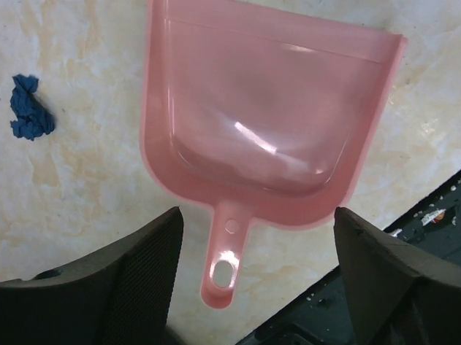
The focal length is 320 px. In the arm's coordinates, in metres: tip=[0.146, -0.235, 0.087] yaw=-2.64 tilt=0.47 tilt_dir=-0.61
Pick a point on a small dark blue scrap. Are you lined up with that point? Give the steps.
Small dark blue scrap: pixel (31, 117)
Where the gripper would land: (284, 154)
Gap right in the image ≈ -0.186 m
Gap up in the image ≈ 0.021 m
Image right, in the arm's axes = (cos(yaw), sin(yaw)) = (cos(-2.64), sin(-2.64)) = (-0.877, -0.481)
Image up, in the arm's axes = (-sin(yaw), cos(yaw)) = (0.481, -0.877)
Move = gap right · image right + gap up · image up = -0.186 · (-0.877, -0.481) + 0.021 · (0.481, -0.877) = (0.173, 0.071) m
Goal = tip + move = (0.146, -0.235) + (0.173, 0.071) = (0.319, -0.164) m
Distance to move = √(0.173² + 0.071²) = 0.187 m
Lined up (within 0.02 m)? 0.187 ≥ 0.02, so no
